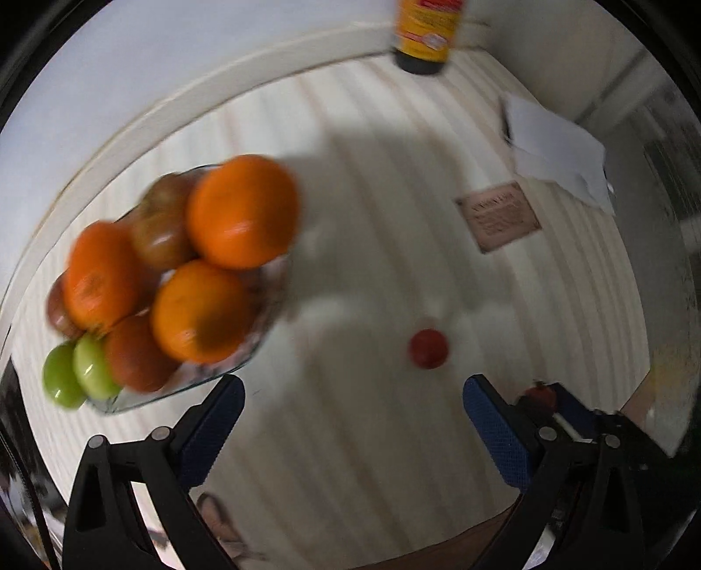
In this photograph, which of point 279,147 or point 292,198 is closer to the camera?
point 292,198

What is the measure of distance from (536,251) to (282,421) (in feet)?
0.77

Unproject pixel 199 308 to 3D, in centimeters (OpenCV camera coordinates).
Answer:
(-7.8, 0.5, 12.2)

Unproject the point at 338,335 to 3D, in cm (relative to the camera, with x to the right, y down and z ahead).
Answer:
(-0.9, 2.4, 17.6)

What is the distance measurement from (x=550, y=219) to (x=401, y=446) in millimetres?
225

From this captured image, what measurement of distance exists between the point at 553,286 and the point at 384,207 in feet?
0.51

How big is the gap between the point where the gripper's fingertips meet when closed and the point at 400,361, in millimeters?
55

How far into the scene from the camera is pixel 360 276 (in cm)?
17.9

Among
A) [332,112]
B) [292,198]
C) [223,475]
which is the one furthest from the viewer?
[332,112]

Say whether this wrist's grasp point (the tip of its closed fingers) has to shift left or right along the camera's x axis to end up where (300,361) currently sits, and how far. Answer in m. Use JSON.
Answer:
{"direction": "left", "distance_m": 0.034}

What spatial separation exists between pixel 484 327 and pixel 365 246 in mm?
103

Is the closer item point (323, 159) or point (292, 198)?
point (292, 198)

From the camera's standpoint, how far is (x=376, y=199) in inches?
7.28

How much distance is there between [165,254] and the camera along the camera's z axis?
0.422 feet

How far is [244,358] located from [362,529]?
17.1cm

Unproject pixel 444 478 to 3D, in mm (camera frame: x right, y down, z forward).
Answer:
(71, 139, 164)

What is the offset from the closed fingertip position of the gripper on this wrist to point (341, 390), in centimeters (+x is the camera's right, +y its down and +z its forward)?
(-0.7, 2.7, 4.2)

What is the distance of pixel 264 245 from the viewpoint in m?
0.12

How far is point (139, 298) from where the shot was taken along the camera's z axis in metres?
0.14

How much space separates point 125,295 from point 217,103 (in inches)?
8.14

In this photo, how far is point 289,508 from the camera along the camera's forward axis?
162 mm

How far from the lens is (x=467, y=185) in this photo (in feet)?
0.61

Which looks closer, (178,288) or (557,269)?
(178,288)

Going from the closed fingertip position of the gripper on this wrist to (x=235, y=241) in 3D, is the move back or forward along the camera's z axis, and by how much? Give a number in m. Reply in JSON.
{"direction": "back", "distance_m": 0.018}

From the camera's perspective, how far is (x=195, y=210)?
0.372 ft

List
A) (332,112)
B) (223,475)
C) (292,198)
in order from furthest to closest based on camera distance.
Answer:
(332,112), (223,475), (292,198)

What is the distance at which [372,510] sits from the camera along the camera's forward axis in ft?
0.53
